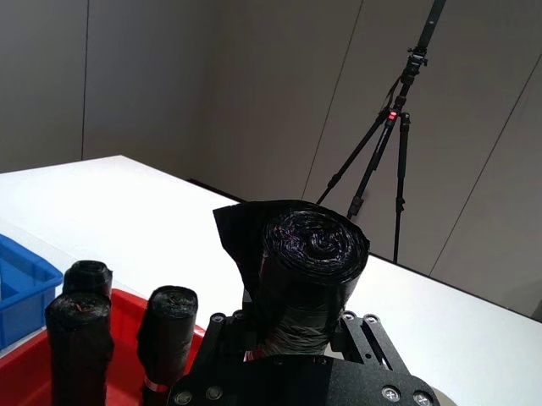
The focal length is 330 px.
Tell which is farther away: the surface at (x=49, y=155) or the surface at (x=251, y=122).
The surface at (x=251, y=122).
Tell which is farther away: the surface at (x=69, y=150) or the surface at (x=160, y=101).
The surface at (x=160, y=101).
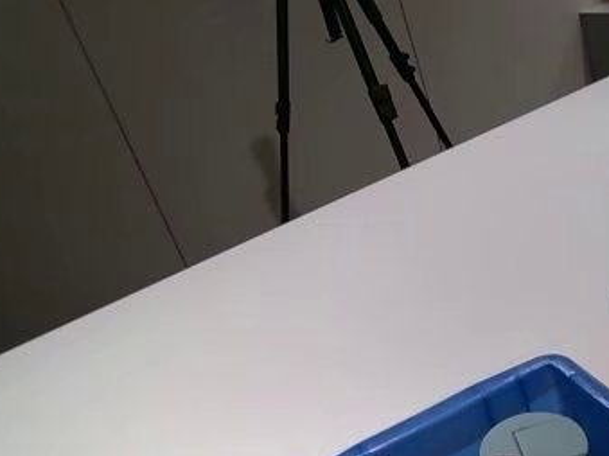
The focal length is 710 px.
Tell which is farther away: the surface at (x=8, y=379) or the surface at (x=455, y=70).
The surface at (x=455, y=70).
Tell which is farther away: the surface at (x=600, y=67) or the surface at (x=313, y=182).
The surface at (x=600, y=67).
